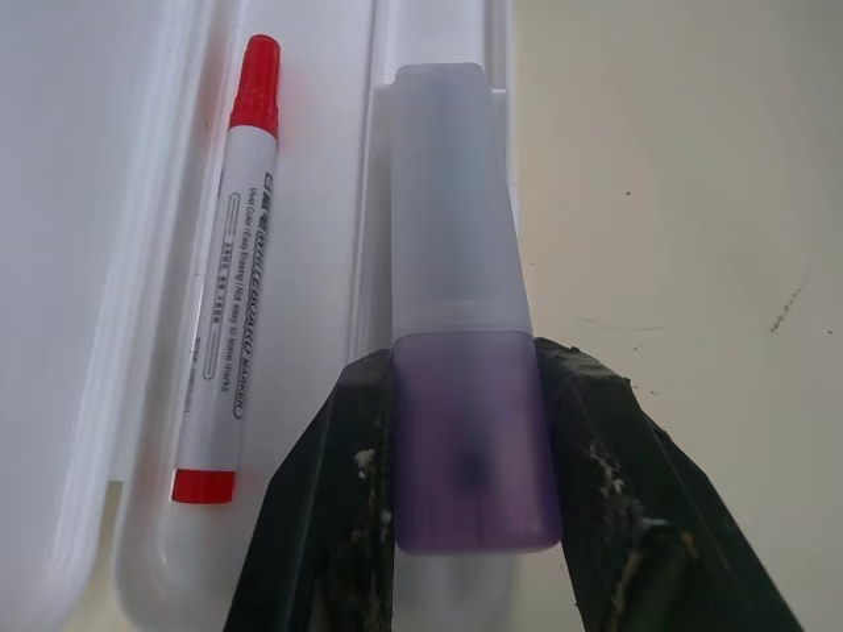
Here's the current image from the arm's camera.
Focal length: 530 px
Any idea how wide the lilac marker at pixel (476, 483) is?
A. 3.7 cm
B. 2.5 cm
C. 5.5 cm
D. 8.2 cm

B. 2.5 cm

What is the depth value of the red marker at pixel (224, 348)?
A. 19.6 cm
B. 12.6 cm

B. 12.6 cm

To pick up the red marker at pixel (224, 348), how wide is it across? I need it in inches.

0.5 in

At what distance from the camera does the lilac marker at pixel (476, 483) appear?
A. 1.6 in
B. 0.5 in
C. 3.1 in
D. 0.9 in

C. 3.1 in

